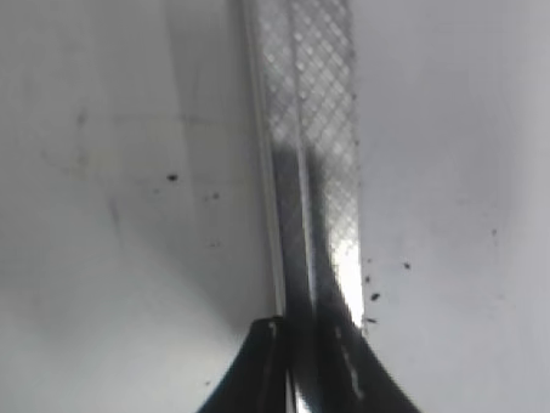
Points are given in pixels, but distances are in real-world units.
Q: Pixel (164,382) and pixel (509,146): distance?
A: 93 millimetres.
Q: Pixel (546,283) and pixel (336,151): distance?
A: 68 millimetres.
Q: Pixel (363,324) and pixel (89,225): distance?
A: 63 millimetres.
